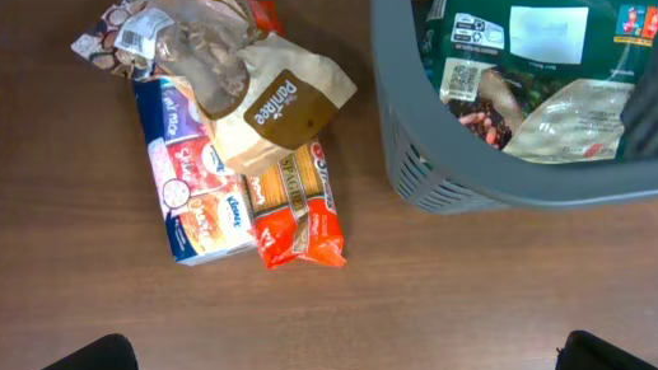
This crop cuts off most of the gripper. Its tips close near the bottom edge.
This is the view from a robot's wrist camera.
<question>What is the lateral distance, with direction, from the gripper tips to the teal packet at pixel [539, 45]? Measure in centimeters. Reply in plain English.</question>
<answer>14.7 cm to the right or so.</answer>
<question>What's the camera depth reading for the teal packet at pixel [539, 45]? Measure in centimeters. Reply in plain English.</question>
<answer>Roughly 33.9 cm from the viewpoint.</answer>
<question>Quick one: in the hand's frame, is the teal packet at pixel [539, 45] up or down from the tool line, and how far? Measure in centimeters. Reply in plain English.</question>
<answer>4.6 cm up relative to the gripper axis.</answer>
